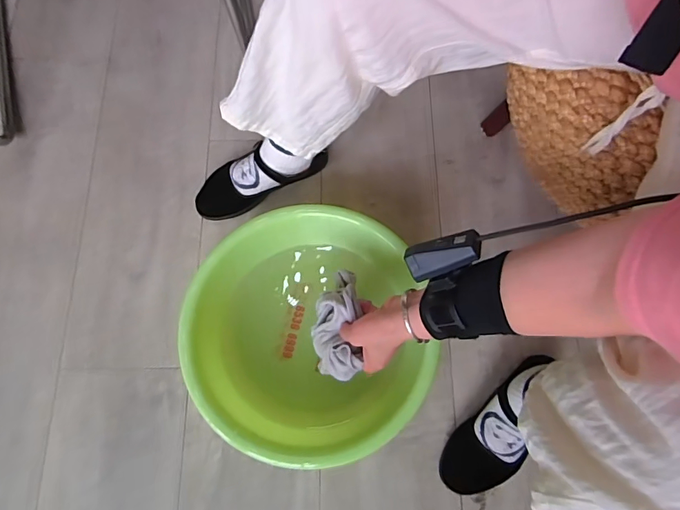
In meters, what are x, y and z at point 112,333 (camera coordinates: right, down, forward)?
(-0.358, 0.124, 0.686)

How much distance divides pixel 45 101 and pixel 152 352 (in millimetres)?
516

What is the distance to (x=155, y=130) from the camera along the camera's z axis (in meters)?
0.795

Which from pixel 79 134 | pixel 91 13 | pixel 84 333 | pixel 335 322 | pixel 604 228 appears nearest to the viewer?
pixel 604 228

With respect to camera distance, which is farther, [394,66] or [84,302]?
[84,302]

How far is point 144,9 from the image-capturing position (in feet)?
2.861

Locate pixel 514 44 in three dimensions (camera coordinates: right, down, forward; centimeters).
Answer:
(16.2, -19.6, 40.7)

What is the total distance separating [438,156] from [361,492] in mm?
557

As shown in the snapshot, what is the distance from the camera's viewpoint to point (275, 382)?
635 mm

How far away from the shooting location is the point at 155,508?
1.993ft

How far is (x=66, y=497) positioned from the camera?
0.612 metres

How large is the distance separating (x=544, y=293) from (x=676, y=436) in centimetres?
12.4

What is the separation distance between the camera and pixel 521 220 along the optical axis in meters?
0.737

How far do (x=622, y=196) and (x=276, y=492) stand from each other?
22.71 inches

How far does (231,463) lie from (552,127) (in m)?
0.608

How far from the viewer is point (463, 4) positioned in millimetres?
371

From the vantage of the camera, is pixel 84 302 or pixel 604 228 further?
pixel 84 302

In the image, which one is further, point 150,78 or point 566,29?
point 150,78

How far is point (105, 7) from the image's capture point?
0.886 meters

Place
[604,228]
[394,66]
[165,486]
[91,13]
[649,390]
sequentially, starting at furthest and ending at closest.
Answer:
[91,13] → [165,486] → [394,66] → [604,228] → [649,390]

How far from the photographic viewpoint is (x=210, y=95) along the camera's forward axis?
81.1 centimetres

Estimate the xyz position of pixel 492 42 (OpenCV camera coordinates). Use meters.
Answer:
(0.141, -0.197, 0.405)

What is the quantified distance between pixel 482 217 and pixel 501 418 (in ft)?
1.070
